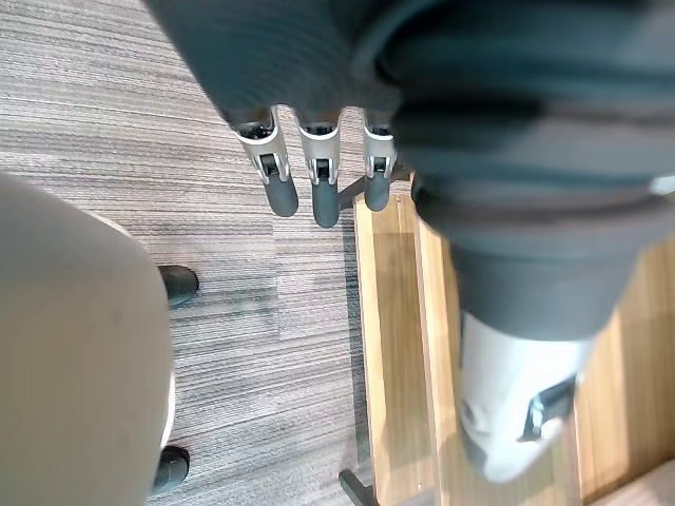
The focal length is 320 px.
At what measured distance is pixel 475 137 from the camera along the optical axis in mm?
49

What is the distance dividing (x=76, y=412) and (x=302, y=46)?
151 mm

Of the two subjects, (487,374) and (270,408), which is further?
(270,408)

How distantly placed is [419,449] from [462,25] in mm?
641

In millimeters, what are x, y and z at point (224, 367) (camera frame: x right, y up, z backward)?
(-206, -178, -530)

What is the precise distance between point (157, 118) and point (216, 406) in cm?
47.5

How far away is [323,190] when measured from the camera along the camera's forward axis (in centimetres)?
15.1

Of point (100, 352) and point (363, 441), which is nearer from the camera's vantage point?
point (100, 352)

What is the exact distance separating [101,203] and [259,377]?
36.7cm

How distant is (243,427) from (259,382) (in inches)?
3.02

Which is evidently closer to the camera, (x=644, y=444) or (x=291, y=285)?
(x=644, y=444)

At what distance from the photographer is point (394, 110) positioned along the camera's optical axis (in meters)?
0.067

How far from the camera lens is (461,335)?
0.072 metres

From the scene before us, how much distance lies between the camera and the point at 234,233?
548mm

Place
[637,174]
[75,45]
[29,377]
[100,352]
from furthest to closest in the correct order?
[75,45]
[100,352]
[29,377]
[637,174]

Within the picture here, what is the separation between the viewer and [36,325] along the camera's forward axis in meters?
0.112

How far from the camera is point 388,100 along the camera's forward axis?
6.7cm

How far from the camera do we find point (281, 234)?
584mm

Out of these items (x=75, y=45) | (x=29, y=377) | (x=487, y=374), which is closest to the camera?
(x=487, y=374)

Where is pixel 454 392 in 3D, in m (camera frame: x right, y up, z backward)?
(0.129, -0.159, -0.384)

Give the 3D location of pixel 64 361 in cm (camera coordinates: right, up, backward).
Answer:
(-10.7, -3.8, -12.0)

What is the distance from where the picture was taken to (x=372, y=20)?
0.048m

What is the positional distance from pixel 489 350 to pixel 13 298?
149 mm
